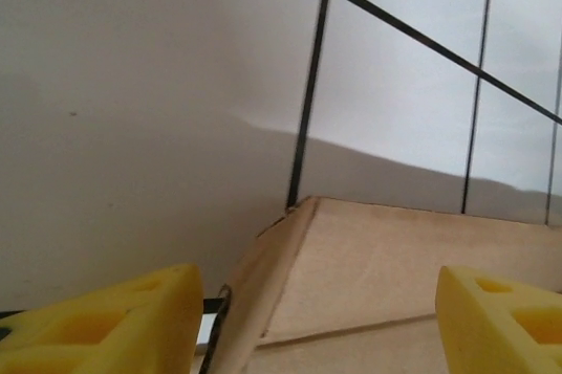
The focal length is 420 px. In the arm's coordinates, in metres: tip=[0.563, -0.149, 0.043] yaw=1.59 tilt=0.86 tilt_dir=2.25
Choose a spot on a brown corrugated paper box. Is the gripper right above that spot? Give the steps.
Brown corrugated paper box: pixel (362, 323)
Where the gripper would land: (275, 269)
Offset right in the image ≈ 0.039 m
Offset up in the image ≈ -0.027 m
Image right, in the arm's axes = (cos(yaw), sin(yaw)) = (cos(1.59), sin(1.59)) = (-0.019, 1.000)
Image up, in the arm's axes = (-sin(yaw), cos(yaw)) = (-1.000, -0.019)
Move = offset right × image right + offset up × image up = 0.039 × (-0.019, 1.000) + (-0.027) × (-1.000, -0.019) = (0.026, 0.040) m
Goal = tip + move = (0.563, -0.149) + (0.026, 0.040) = (0.589, -0.109) m
Distance to move = √(0.026² + 0.040²) = 0.048 m
Lined up (within 0.02 m)? 0.048 ≥ 0.02, so no
